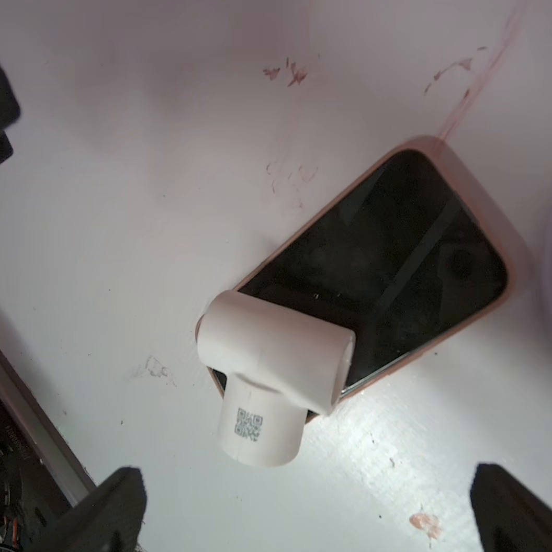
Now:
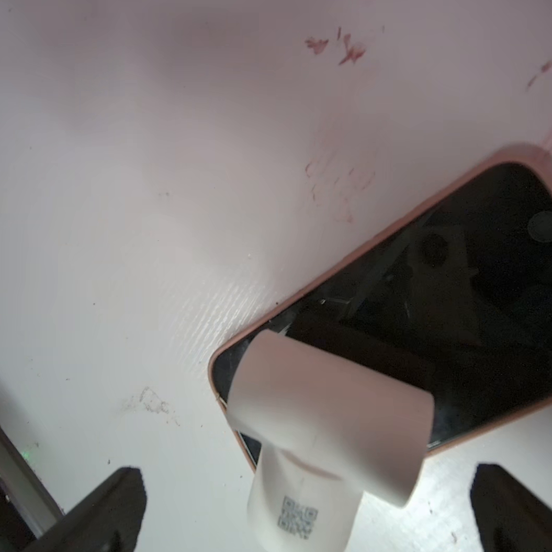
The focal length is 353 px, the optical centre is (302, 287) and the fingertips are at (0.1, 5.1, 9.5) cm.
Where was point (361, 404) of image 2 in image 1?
[293, 334]
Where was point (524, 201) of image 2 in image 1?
[421, 179]
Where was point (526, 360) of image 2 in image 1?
[428, 303]
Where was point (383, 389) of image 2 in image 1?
[311, 325]
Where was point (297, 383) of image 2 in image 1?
[246, 322]
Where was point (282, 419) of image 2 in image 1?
[235, 349]
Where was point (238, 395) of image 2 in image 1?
[203, 334]
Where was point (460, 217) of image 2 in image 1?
[374, 195]
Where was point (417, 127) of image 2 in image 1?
[346, 129]
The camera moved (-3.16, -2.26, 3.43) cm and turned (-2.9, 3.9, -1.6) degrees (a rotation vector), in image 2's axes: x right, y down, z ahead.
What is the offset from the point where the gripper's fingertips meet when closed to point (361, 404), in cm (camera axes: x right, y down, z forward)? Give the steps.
Match in image 1: (293, 334)
Lens distortion: small
Without the rotation = (293, 334) rotated by (2.9, -3.9, 1.6) degrees = (268, 315)
Parallax in x = 268 - 361 = -93 px
Pixels from centre = 268 - 302 = -34 px
Depth = (focal length × move right - pixels from centre × move ahead) / parallax = (353 × (-3.16) - (-34) × 3.43) / (-93) = (-1115.48 - (-116.62)) / (-93) = -998.86 / (-93) = 10.7 cm
Right of the camera ≈ 1.8 cm
Down from the camera ≈ 3.3 cm
Offset = (right, down, depth) - fingertips = (1.8, 3.3, 10.7) - (0.1, 5.1, 9.5) = (1.7, -1.8, 1.2) cm
Between the fingers? no
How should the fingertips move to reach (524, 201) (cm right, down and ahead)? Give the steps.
Match in image 1: (421, 179)
Lens distortion: small
Without the rotation = (421, 179) rotated by (2.9, -3.9, 1.6) degrees = (400, 165)
Parallax in x = 400 - 524 = -124 px
Pixels from centre = 400 - 302 = 98 px
Depth = (focal length × move right - pixels from centre × move ahead) / parallax = (353 × (-3.16) - 98 × 3.43) / (-124) = (-1115.48 - 336.14) / (-124) = -1451.62 / (-124) = 11.7 cm
Right of the camera ≈ 7.3 cm
Down from the camera ≈ -2.7 cm
Offset = (right, down, depth) - fingertips = (7.3, -2.7, 11.7) - (0.1, 5.1, 9.5) = (7.2, -7.8, 2.2) cm
Between the fingers? no
